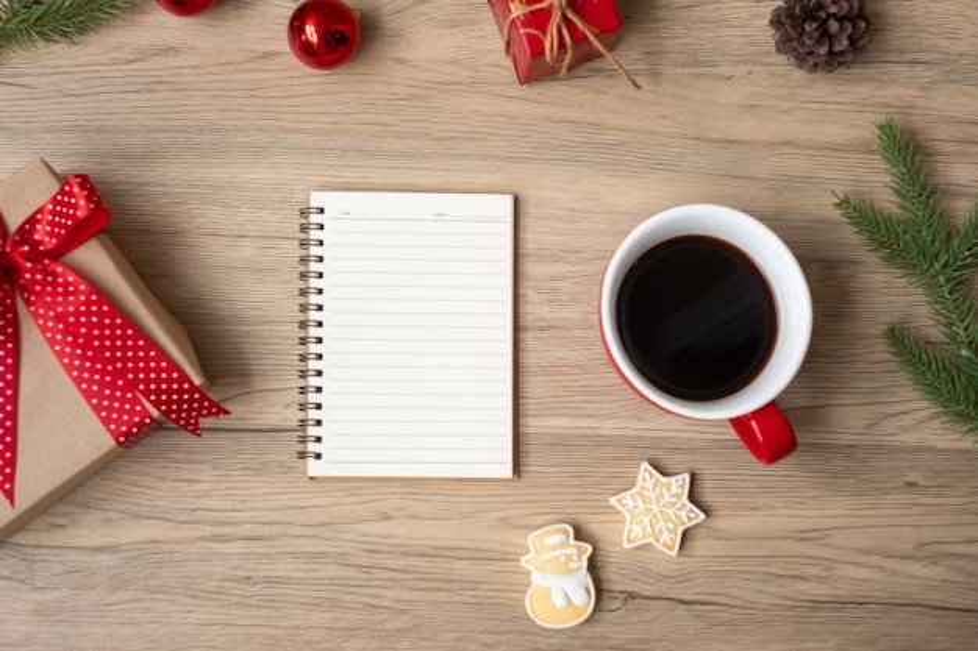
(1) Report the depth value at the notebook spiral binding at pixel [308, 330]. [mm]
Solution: 595 millimeters
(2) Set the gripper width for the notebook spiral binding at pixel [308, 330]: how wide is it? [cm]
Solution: 1.1 centimeters
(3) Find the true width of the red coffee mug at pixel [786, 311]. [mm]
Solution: 96 millimeters
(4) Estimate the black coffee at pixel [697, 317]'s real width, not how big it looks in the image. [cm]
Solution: 7.5 centimeters
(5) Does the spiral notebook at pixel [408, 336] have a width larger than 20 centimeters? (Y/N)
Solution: N
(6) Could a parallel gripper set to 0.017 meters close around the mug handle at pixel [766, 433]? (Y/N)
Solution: N
